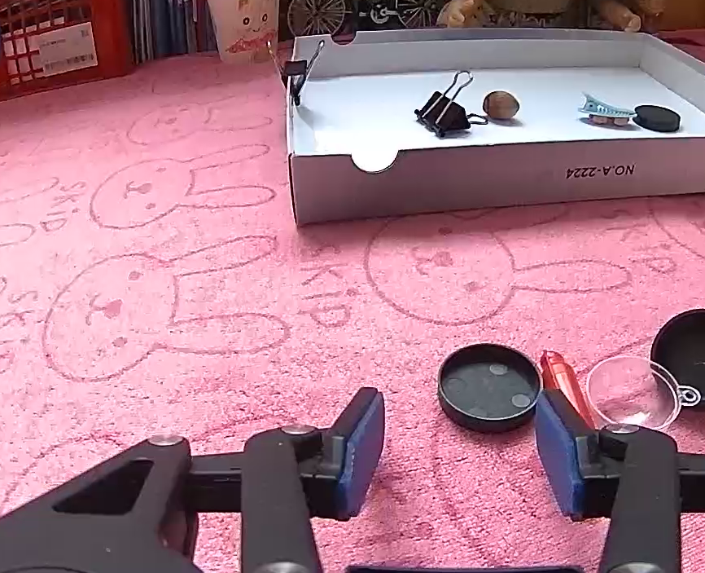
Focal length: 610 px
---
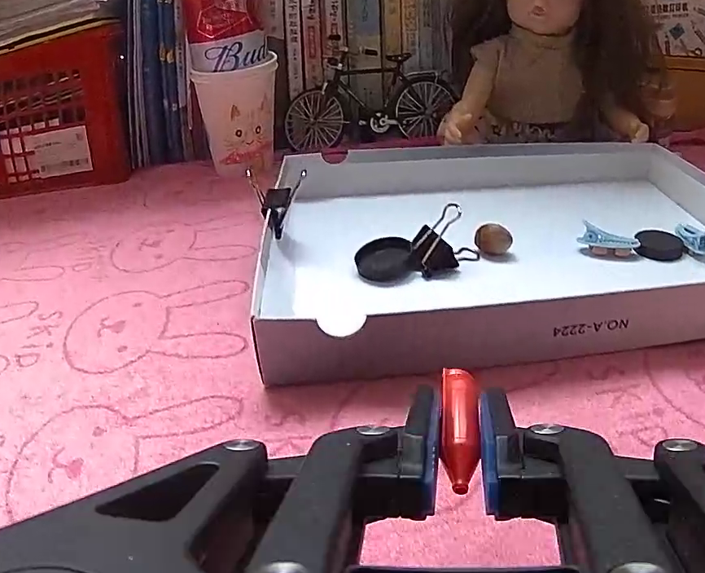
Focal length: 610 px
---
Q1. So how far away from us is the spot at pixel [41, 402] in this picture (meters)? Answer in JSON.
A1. {"estimate_m": 0.262}

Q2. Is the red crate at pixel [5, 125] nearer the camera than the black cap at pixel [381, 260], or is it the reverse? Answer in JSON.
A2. {"estimate": "black cap"}

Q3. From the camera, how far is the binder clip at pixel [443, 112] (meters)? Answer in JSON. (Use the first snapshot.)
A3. {"estimate_m": 0.349}

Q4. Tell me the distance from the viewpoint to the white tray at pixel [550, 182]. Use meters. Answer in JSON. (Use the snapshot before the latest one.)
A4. {"estimate_m": 0.274}

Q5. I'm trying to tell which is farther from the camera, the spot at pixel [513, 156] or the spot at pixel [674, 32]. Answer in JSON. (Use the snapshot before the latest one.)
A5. {"estimate": "spot at pixel [674, 32]"}

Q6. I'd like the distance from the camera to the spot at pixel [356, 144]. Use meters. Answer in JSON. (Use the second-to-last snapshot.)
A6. {"estimate_m": 0.339}

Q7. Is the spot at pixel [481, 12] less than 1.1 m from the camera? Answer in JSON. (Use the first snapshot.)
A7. {"estimate": true}

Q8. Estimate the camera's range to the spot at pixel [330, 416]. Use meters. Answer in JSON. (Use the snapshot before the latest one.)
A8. {"estimate_m": 0.190}

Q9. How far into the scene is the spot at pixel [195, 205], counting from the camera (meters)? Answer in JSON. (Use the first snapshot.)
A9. {"estimate_m": 0.304}

